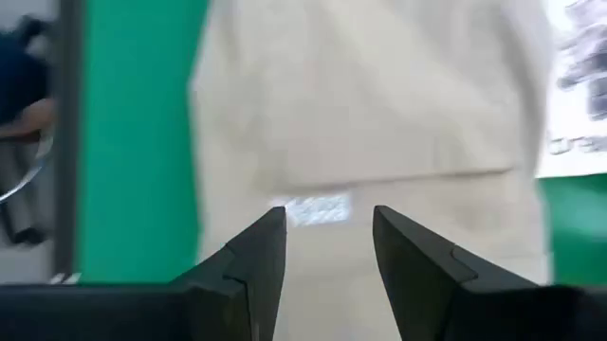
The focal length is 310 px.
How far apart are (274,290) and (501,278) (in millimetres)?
53

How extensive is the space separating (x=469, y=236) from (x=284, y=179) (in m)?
0.213

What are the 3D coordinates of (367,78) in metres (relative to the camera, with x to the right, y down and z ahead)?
(0.064, -0.091, 0.301)

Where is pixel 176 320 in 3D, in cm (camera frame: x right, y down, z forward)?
(-1.4, 1.7, 3.5)

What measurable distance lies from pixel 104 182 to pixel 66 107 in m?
0.067

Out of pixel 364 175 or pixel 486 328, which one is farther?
pixel 364 175

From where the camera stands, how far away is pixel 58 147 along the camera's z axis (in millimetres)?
248

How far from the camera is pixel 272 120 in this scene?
0.928 ft

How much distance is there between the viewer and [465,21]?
1.053ft

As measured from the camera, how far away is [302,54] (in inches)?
11.26

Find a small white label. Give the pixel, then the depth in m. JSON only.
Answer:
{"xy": [311, 208], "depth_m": 0.293}

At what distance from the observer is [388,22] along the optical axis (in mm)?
303

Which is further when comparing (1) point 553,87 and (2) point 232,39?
(1) point 553,87

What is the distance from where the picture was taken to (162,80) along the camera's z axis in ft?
0.859

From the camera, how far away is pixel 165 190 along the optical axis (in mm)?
268

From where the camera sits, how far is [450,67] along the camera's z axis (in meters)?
0.320

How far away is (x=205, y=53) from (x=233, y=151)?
89 millimetres

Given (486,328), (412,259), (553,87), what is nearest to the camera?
(486,328)
